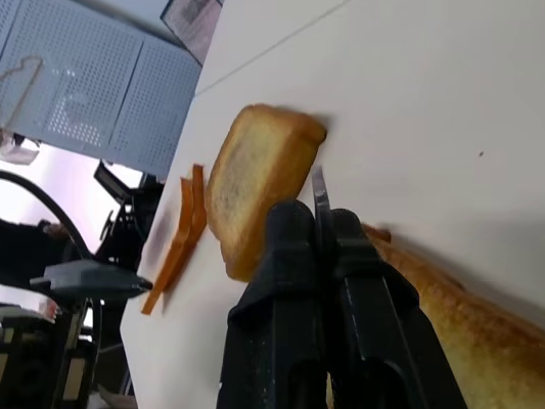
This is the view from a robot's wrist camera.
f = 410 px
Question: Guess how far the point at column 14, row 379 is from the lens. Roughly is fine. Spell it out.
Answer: one hundred ninety-four millimetres

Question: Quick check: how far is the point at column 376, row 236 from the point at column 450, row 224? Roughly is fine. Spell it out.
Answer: thirty millimetres

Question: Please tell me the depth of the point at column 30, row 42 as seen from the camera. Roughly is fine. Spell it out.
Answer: one thousand two hundred four millimetres

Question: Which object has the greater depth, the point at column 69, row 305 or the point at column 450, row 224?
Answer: the point at column 69, row 305

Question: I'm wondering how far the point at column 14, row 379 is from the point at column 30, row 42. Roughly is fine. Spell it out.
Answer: one thousand three hundred twenty millimetres

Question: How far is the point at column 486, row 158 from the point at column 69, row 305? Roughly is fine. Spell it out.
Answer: two hundred eight millimetres

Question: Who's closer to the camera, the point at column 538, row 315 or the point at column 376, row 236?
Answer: the point at column 538, row 315

